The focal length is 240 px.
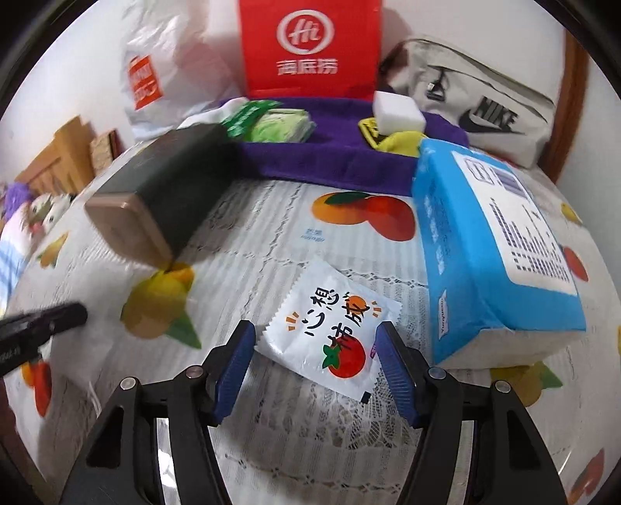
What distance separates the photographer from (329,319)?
12.7cm

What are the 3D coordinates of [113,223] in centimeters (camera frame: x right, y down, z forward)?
(-14.0, -2.8, 12.0)

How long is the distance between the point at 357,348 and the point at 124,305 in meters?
0.16

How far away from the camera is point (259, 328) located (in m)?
0.12

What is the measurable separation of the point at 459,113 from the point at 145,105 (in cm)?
53.0

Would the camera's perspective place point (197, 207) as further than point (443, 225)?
Yes

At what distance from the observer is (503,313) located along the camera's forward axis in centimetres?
6.6

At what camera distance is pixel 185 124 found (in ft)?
0.72

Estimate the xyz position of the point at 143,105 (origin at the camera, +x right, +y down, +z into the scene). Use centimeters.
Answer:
(-30.6, -28.1, 27.0)

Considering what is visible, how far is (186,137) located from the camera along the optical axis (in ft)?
0.51

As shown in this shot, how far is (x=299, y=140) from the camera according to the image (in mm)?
231

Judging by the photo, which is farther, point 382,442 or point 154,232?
point 154,232

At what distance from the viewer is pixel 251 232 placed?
0.563ft

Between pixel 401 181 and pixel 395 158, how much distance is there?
21 millimetres

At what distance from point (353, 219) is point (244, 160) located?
115 millimetres

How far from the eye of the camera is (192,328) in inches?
4.84

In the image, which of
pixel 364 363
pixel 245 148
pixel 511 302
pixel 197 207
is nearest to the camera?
pixel 511 302

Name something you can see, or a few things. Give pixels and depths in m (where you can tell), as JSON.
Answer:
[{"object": "blue tissue pack", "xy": [493, 252], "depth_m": 0.083}, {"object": "lace worktop", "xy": [311, 427]}, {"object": "flat wet-wipe sachet", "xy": [330, 324], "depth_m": 0.125}]
